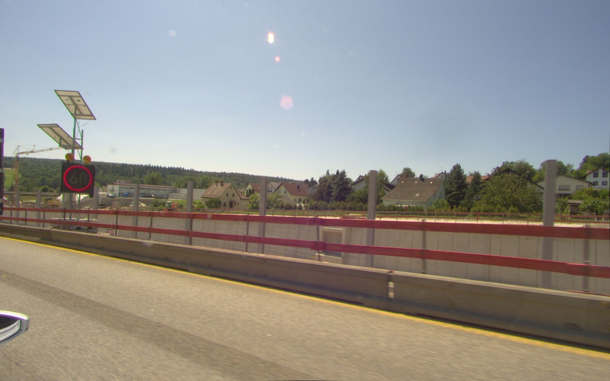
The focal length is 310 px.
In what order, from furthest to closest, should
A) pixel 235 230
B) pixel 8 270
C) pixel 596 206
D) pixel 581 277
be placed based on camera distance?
pixel 596 206 → pixel 235 230 → pixel 581 277 → pixel 8 270

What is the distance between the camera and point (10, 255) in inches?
331

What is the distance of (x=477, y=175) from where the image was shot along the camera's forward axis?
65480 mm

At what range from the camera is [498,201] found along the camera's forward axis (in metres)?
52.6

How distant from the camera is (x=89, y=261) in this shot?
7.71 metres

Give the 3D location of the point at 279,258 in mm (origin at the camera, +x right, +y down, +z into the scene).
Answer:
(-3250, 7460, 38651)

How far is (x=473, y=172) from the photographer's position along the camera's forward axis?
66298 mm

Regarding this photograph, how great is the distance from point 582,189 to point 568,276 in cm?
7029

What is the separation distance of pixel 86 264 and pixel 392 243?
28367 mm

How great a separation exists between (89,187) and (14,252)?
714 centimetres

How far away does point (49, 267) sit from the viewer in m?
6.93

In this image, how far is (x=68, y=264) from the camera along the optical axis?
7.33 metres

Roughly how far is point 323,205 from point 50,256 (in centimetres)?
5443

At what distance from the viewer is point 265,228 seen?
13.7 meters

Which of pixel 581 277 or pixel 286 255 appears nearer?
pixel 581 277

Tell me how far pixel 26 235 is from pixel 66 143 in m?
6.06

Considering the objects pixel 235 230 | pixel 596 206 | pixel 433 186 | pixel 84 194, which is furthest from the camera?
pixel 433 186

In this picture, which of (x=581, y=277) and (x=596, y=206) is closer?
(x=581, y=277)

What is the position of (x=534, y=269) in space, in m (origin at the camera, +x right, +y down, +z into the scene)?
(18.76, 5.78, 25.56)

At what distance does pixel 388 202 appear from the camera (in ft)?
212

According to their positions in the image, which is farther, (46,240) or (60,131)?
(60,131)

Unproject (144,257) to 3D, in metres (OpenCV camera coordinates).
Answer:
(-3.92, 1.44, 7.60)

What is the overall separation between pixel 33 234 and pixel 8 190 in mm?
1765
